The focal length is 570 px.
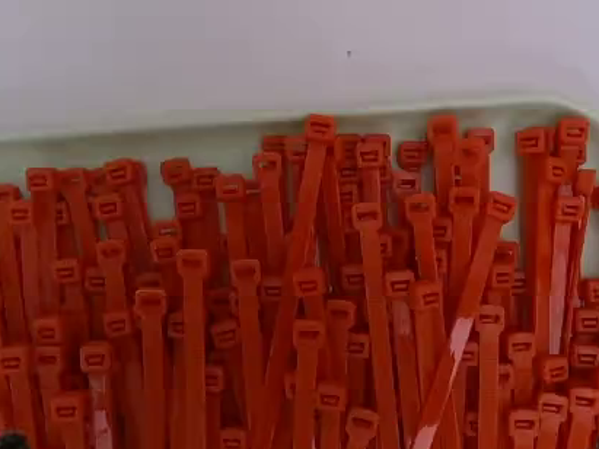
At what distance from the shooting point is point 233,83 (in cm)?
20.3

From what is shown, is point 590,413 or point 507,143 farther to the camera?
point 507,143

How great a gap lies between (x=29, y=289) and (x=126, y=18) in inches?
3.94

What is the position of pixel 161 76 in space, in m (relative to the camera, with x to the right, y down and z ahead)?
(-0.049, -0.052, 0.204)

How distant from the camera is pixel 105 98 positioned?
0.203 meters

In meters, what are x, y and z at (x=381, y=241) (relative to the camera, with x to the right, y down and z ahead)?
(0.026, 0.005, 0.180)

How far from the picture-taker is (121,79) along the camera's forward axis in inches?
8.03

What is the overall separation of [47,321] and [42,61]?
93mm

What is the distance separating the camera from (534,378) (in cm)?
17.8

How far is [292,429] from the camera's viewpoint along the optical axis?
0.174 metres

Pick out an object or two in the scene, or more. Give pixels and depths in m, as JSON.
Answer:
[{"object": "tray", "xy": [9, 161], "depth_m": 0.195}]

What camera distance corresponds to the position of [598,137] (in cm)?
18.8

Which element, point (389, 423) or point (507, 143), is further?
point (507, 143)

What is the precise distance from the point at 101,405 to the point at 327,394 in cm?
7.0

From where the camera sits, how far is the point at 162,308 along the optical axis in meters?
0.172

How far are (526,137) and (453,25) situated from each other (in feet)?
0.162

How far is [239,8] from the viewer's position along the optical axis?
206 millimetres
